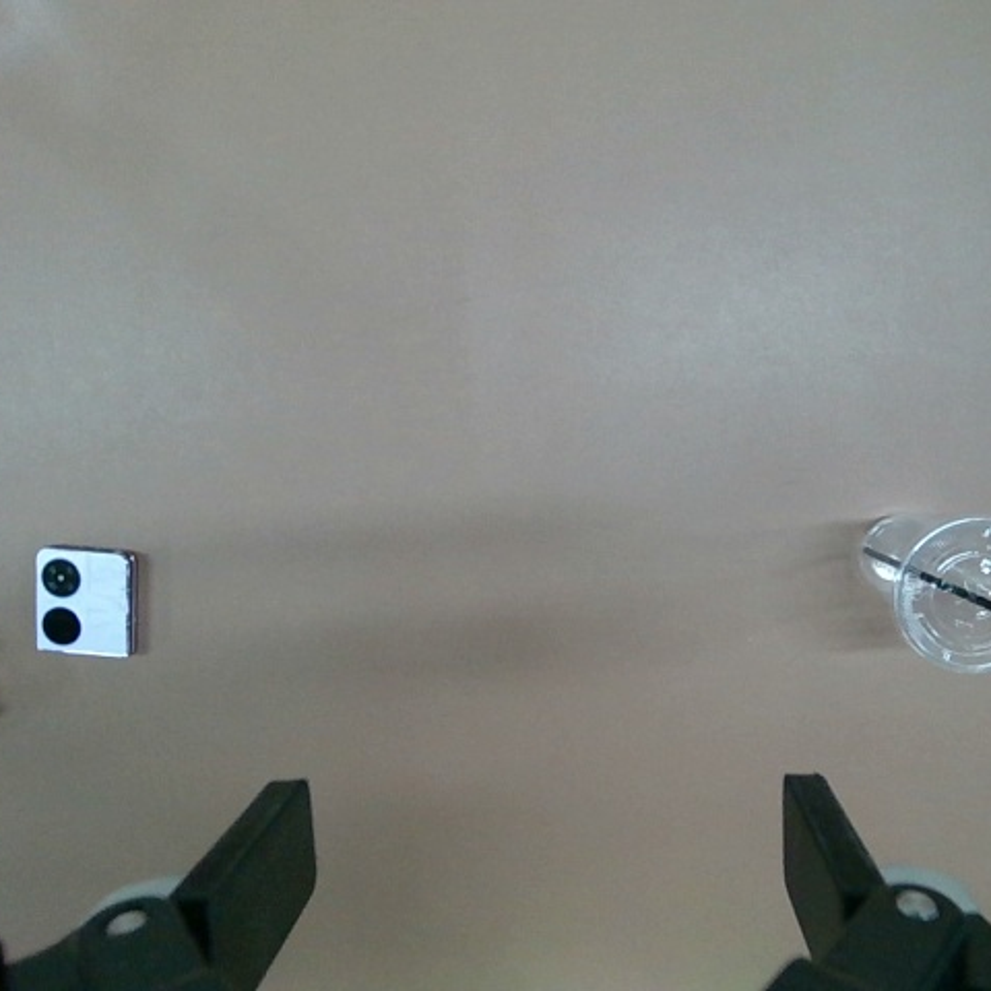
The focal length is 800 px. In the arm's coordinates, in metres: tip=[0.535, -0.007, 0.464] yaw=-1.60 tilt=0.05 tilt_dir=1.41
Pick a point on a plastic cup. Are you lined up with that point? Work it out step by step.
Plastic cup: pixel (975, 597)
Going straight down, the gripper lands at: (612, 509)
Gap right in the picture ≈ 0.224 m
Gap up in the picture ≈ -0.039 m
Picture right, in the arm's axes = (cos(yaw), sin(yaw)) = (cos(-1.60), sin(-1.60)) = (-0.029, -1.000)
Picture up, in the arm's axes = (-sin(yaw), cos(yaw)) = (1.000, -0.029)
Move = gap right × picture right + gap up × picture up = 0.224 × (-0.029, -1.000) + (-0.039) × (1.000, -0.029) = (-0.045, -0.223) m
Target = tip + move = (0.535, -0.007) + (-0.045, -0.223) = (0.490, -0.230) m
Length of the move = √((-0.045)² + (-0.223)²) = 0.227 m
Lined up (within 0.02 m)? 0.227 ≥ 0.02, so no
